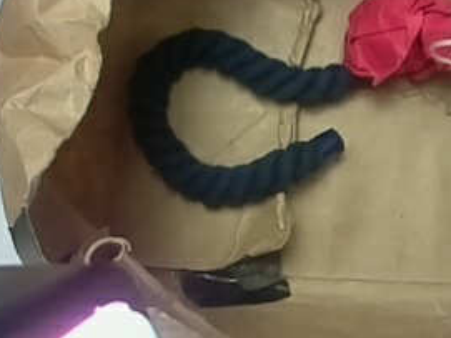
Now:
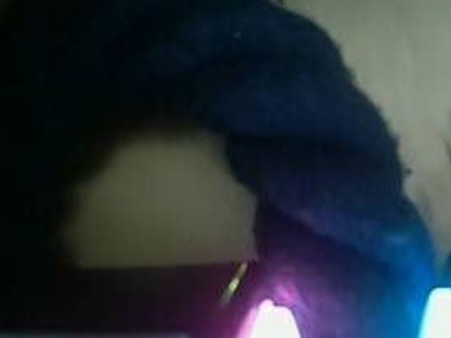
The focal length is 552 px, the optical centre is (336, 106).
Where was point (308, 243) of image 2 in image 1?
[254, 90]
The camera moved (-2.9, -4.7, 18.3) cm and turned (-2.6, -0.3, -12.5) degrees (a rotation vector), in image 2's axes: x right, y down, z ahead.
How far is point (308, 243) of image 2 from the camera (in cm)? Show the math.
Match in image 1: (254, 90)
Lens distortion: small
With the camera's turn undone = (254, 90) rotated by (2.6, 0.3, 12.5) degrees = (265, 48)
Parallax in y = 48 - 243 = -195 px
Pixels from centre = 48 - 106 = -58 px
Depth = (focal length * move down - pixels from centre * move ahead) / parallax = (552 * (-4.7) - (-58) * 18.3) / (-195) = (-2594.4 - (-1061.4)) / (-195) = -1533 / (-195) = 7.9 cm
